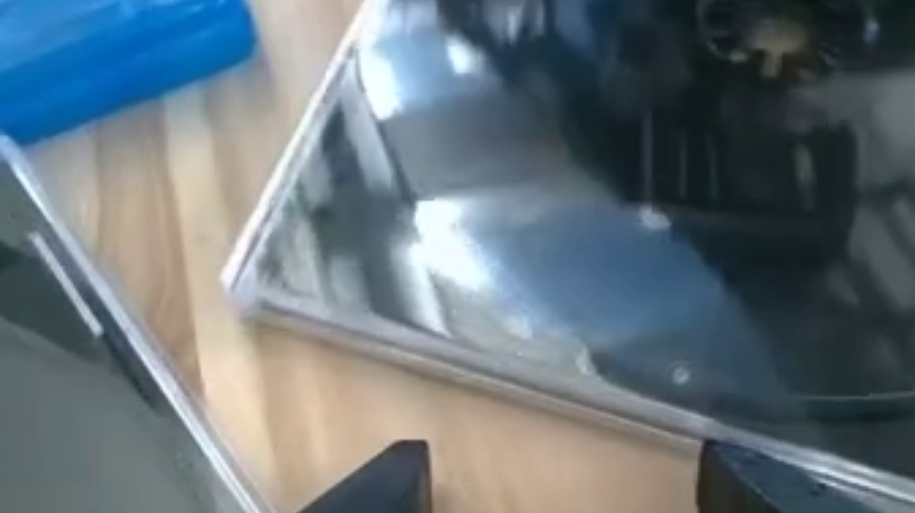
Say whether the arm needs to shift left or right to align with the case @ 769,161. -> Right for the case @ 769,161.
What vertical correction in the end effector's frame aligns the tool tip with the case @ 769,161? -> It's 32 millimeters up.
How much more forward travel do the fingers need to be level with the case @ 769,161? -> The case @ 769,161 is 36 millimeters ahead.
